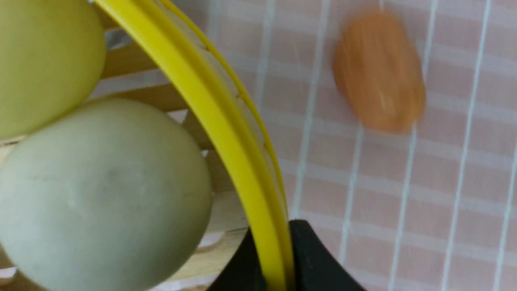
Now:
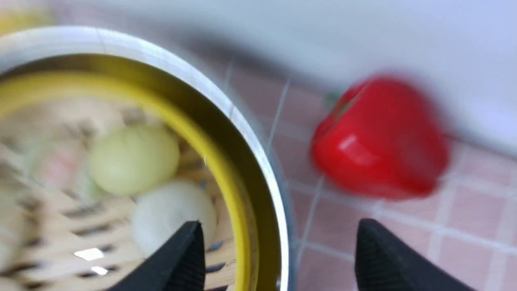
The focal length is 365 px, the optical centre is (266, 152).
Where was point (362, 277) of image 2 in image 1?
on the gripper
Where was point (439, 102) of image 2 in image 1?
out of view
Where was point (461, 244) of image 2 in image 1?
out of view
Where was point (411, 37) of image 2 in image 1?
out of view
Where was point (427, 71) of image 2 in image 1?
out of view
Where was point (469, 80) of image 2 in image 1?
out of view
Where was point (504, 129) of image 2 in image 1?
out of view
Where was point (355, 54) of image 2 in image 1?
out of view
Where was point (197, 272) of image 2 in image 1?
on the gripper
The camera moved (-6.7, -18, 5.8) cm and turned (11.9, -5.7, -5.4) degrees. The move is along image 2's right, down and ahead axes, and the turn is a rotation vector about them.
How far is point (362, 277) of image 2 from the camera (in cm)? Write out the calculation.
Same point in image 1: it moves with the camera, so can't triangulate
Depth by eye ≈ 11.0 cm
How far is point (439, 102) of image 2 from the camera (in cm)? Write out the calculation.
Same point in image 1: out of view, so can't triangulate
Depth by eye ≈ 24.4 cm
